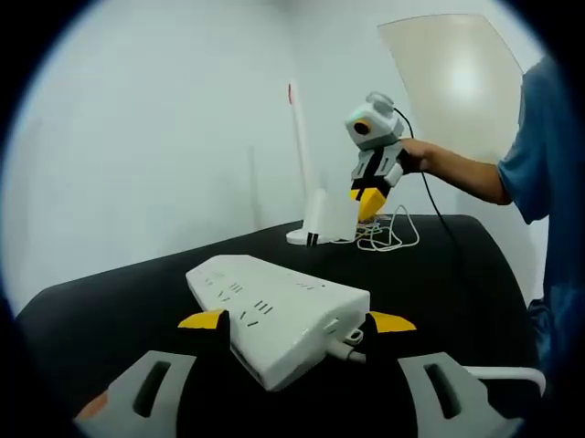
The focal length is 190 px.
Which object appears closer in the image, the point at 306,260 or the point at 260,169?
the point at 306,260

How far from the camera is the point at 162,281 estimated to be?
0.27m

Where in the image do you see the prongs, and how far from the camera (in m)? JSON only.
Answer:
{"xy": [313, 239], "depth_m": 0.219}

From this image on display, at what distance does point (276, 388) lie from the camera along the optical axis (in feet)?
0.26

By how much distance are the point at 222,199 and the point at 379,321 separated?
602 mm

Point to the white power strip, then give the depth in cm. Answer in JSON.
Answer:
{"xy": [274, 310], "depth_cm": 11.7}

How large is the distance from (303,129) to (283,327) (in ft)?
1.52

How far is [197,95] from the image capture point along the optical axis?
19.42 inches

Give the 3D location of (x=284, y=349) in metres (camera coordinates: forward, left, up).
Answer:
(0.085, 0.006, -0.065)

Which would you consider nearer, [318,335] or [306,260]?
[318,335]

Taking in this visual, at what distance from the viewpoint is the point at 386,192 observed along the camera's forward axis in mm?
236

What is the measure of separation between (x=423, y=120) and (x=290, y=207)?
648mm

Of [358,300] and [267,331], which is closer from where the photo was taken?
[267,331]

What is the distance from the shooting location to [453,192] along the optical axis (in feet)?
1.64

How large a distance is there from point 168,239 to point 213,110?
0.45 m

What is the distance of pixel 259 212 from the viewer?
0.71 metres

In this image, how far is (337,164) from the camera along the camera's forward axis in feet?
2.73

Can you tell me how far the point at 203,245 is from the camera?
1.811 feet

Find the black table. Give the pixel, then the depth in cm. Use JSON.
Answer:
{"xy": [457, 274], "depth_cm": 16.3}

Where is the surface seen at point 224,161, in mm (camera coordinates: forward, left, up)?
(597, 245, 213)
